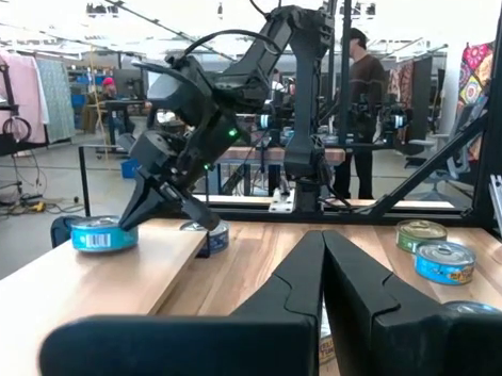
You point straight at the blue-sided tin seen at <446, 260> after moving 0.21 metres to the right and 0.21 metres down.
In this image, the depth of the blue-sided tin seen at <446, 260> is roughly 0.49 metres.
